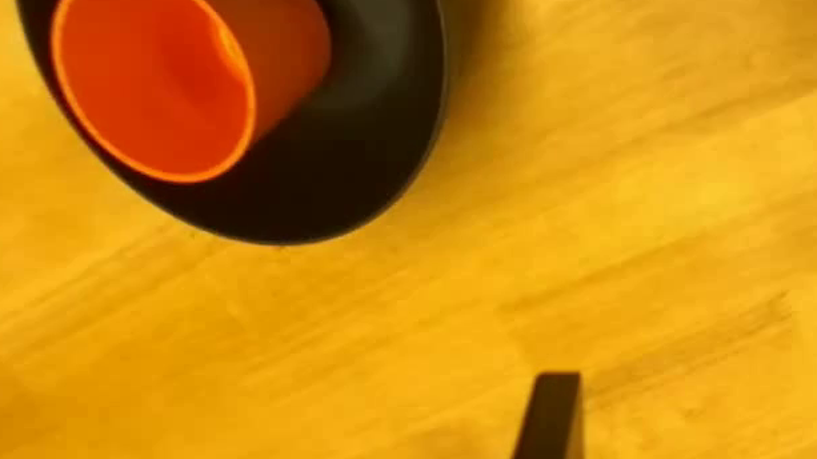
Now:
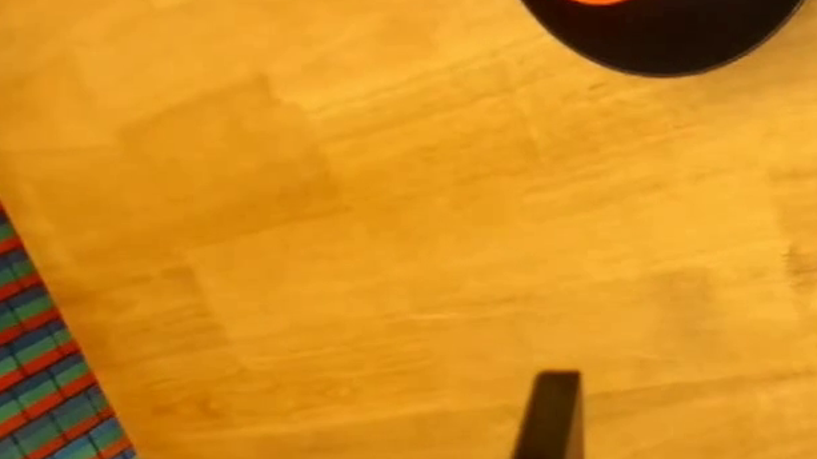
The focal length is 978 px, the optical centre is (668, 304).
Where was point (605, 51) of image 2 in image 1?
[244, 220]
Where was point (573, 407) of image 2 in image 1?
on the gripper
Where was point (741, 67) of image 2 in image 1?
[430, 197]
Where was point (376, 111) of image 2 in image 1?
[53, 316]
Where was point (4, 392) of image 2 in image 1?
out of view
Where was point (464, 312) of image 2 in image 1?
out of view
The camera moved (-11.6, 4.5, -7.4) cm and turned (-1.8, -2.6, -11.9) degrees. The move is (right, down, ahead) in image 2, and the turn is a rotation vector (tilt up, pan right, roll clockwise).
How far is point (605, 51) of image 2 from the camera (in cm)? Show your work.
In image 1: (244, 220)
Lens distortion: small
Without the rotation = (244, 220) rotated by (1.8, 2.6, 11.9) degrees = (323, 111)
Parallax in x = 323 - 605 = -282 px
Pixels from centre = 323 - 668 = -345 px
Depth = (focal length × move right - pixels from centre × move ahead) / parallax = (978 × (-11.6) - (-345) × (-7.4)) / (-282) = (-11344.8 - 2553) / (-282) = -13897.8 / (-282) = 49.3 cm
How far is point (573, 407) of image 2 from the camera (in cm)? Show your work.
In image 1: it moves with the camera, so can't triangulate
Depth by eye ≈ 14.3 cm
